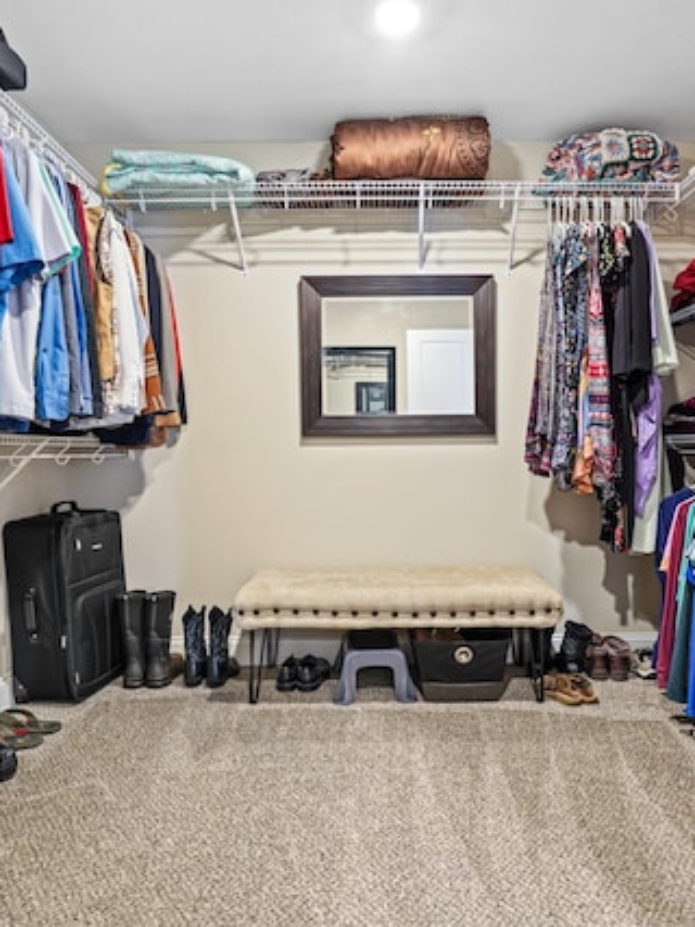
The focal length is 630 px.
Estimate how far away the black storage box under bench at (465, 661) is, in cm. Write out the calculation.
Opposite edges: (409, 665), (510, 665)
True size ≈ 38.9 cm
Size in the image = 510 - 409 = 101 px
Depth = focal length · true size / size in the image = 630 · 38.9 / 101 = 242.6 cm
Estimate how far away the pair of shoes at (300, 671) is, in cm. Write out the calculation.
Opposite edges: (277, 673), (332, 673)
True size ≈ 22.8 cm
Size in the image = 332 - 277 = 55 px
Depth = focal length · true size / size in the image = 630 · 22.8 / 55 = 261.2 cm
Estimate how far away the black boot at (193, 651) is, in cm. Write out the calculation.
Opposite edges: (192, 606), (196, 687)
True size ≈ 33.9 cm
Size in the image = √((196 - 192)² + (687 - 606)²) = 81 px
Depth = focal length · true size / size in the image = 630 · 33.9 / 81 = 263.7 cm
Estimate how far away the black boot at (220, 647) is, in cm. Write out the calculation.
Opposite edges: (220, 607), (218, 688)
True size ≈ 33.8 cm
Size in the image = √((220 - 218)² + (688 - 607)²) = 81 px
Depth = focal length · true size / size in the image = 630 · 33.8 / 81 = 262.9 cm
